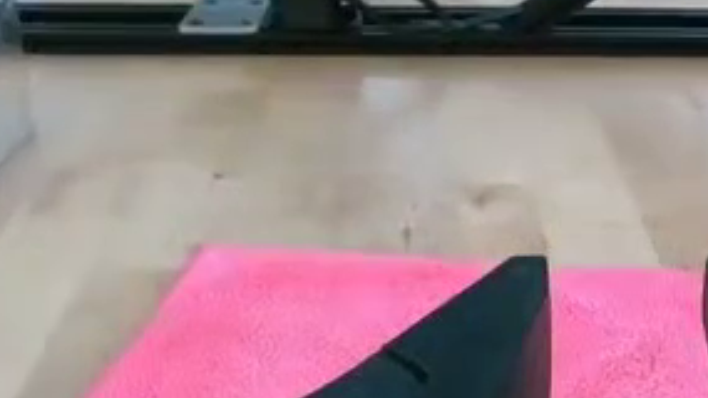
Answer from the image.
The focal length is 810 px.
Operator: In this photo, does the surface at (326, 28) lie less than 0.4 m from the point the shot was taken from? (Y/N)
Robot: N.
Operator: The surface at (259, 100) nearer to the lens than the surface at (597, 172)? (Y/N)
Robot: N.
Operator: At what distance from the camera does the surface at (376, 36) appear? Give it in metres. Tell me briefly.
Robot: The surface at (376, 36) lies at roughly 0.560 m from the camera.
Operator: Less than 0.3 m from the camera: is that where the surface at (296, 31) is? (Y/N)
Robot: N.
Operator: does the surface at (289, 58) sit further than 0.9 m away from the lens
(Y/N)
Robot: N.
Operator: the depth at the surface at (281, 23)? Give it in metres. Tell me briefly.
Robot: The surface at (281, 23) is at a depth of 0.578 m.
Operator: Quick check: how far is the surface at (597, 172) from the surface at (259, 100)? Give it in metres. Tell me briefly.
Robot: As the crow flies, the surface at (597, 172) to the surface at (259, 100) is 0.222 m.
